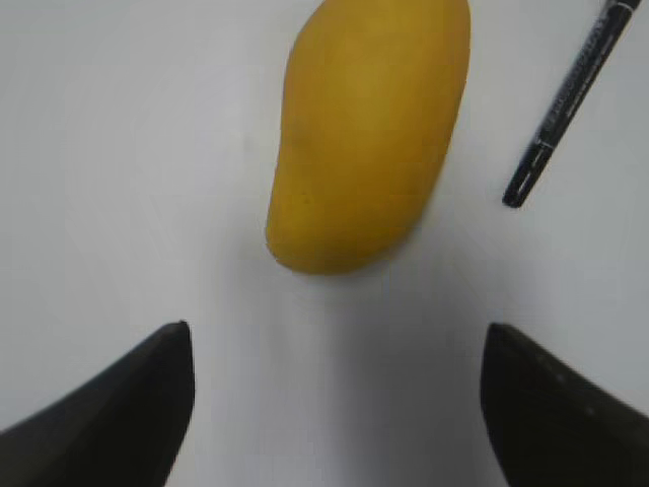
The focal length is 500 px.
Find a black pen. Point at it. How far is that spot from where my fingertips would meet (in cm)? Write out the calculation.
Where the fingertips would meet: pixel (334, 356), depth ≈ 12.0 cm
Black pen: pixel (567, 97), depth ≈ 20.4 cm
Ahead = object depth − fingertip depth = 20.4 − 12.0 = 8.4 cm
Right of the fingertips ≈ 9.6 cm
Down from the fingertips ≈ -8.3 cm
Distance = √(ahead² + right² + down²) = √(8.4² + 9.6² + (-8.3)²) = 15.2 cm
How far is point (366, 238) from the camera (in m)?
0.174
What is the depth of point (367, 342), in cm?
21.7
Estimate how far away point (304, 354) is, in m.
0.218
